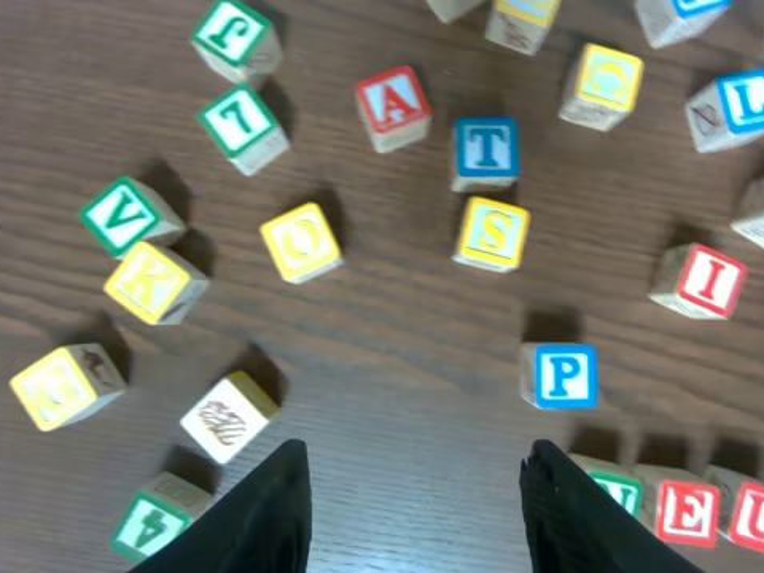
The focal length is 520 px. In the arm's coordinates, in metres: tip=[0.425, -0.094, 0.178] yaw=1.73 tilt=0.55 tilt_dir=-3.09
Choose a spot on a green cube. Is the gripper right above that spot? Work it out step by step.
Green cube: pixel (128, 217)
Where the gripper would land: (387, 379)
Offset right in the image ≈ -0.127 m
Offset up in the image ≈ 0.078 m
Image right, in the arm's axes = (cos(yaw), sin(yaw)) = (cos(1.73), sin(1.73)) = (-0.159, 0.987)
Image up, in the arm's axes = (-sin(yaw), cos(yaw)) = (-0.987, -0.159)
Move = offset right × image right + offset up × image up = -0.127 × (-0.159, 0.987) + 0.078 × (-0.987, -0.159) = (-0.057, -0.138) m
Target = tip + move = (0.425, -0.094) + (-0.057, -0.138) = (0.368, -0.232) m
Distance to move = √((-0.057)² + (-0.138)²) = 0.149 m
Lined up (within 0.02 m)? 0.149 ≥ 0.02, so no
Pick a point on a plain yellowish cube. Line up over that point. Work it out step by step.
Plain yellowish cube: pixel (70, 382)
Where the gripper would land: (387, 379)
Offset right in the image ≈ -0.150 m
Offset up in the image ≈ -0.001 m
Image right, in the arm's axes = (cos(yaw), sin(yaw)) = (cos(1.73), sin(1.73)) = (-0.159, 0.987)
Image up, in the arm's axes = (-sin(yaw), cos(yaw)) = (-0.987, -0.159)
Move = offset right × image right + offset up × image up = -0.150 × (-0.159, 0.987) + (-0.001) × (-0.987, -0.159) = (0.025, -0.148) m
Target = tip + move = (0.425, -0.094) + (0.025, -0.148) = (0.450, -0.242) m
Distance to move = √(0.025² + (-0.148)²) = 0.150 m
Lined up to begin with (within 0.02 m)? 0.150 ≥ 0.02, so no
